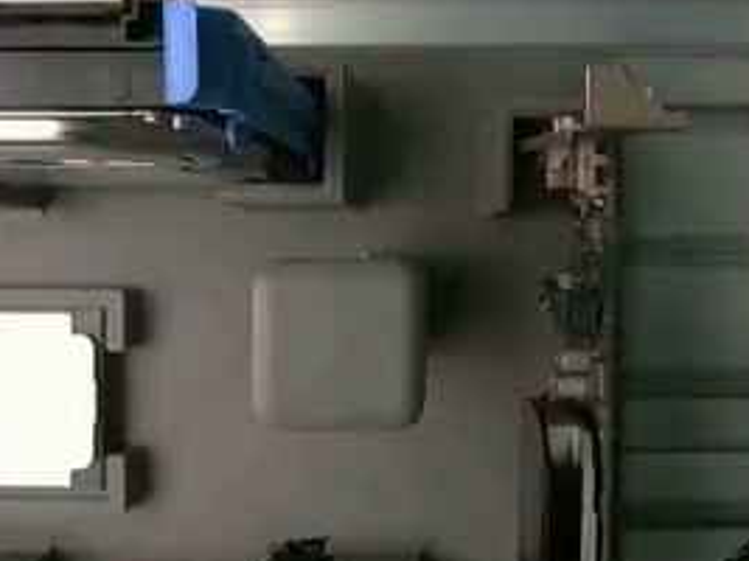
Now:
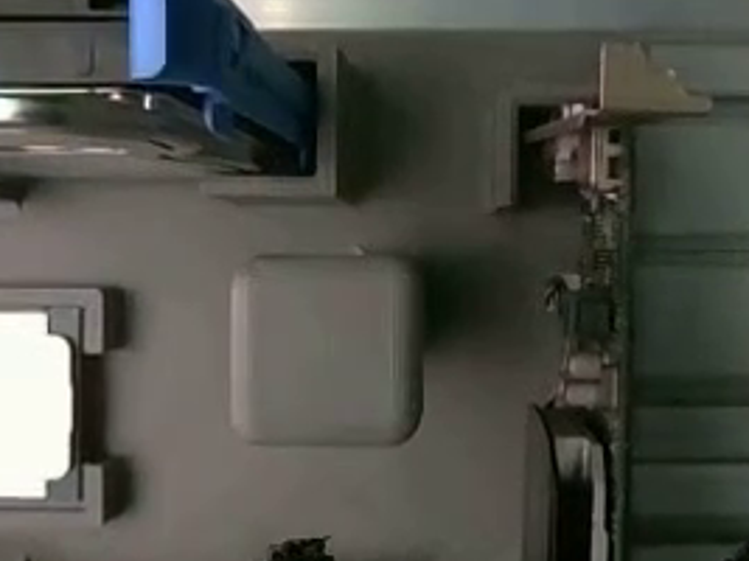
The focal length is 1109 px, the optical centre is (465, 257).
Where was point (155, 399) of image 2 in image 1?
[173, 394]
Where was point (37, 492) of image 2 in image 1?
[63, 481]
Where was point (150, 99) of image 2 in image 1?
[179, 120]
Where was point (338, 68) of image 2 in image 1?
[344, 83]
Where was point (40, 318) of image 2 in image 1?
[65, 318]
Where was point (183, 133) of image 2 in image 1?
[207, 149]
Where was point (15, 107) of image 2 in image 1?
[58, 128]
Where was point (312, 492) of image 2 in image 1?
[321, 480]
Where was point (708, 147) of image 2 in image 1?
[692, 154]
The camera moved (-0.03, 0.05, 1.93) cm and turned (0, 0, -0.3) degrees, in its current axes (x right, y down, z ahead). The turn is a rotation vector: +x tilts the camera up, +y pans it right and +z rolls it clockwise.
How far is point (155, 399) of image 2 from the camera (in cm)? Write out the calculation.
In image 1: (173, 394)
Lens distortion: small
With the camera's turn undone = (173, 394) rotated by (0, 0, 0.3) degrees = (172, 392)
Parallax in x = 172 − 155 = 17 px
Pixels from centre = 172 − 465 = -293 px
Depth = (focal length × move right − pixels from centre × move ahead) / parallax = (1109 × (-0.03) − (-293) × 1.93) / 17 = (-33.27 − (-565.49)) / 17 = 532.22 / 17 = 31.3 cm
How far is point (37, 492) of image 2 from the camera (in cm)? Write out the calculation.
In image 1: (63, 481)
Lens distortion: small
With the camera's turn undone = (63, 481) rotated by (0, 0, 0.3) degrees = (62, 479)
Parallax in x = 62 − 37 = 25 px
Pixels from centre = 62 − 465 = -403 px
Depth = (focal length × move right − pixels from centre × move ahead) / parallax = (1109 × (-0.03) − (-403) × 1.93) / 25 = (-33.27 − (-777.79)) / 25 = 744.52 / 25 = 29.8 cm
